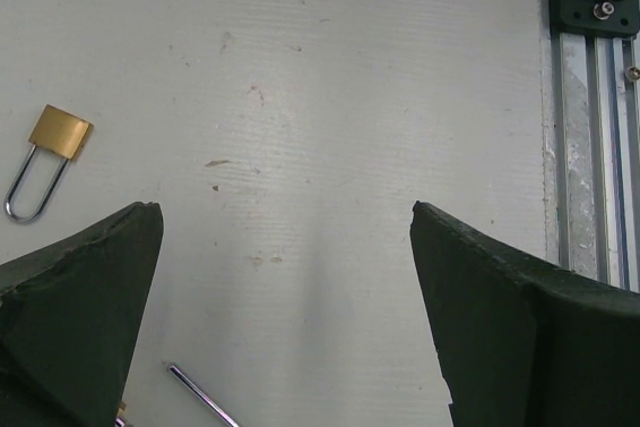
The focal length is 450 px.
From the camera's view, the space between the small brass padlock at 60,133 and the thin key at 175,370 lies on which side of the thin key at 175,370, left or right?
left

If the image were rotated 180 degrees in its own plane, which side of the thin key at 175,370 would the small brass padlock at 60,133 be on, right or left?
right

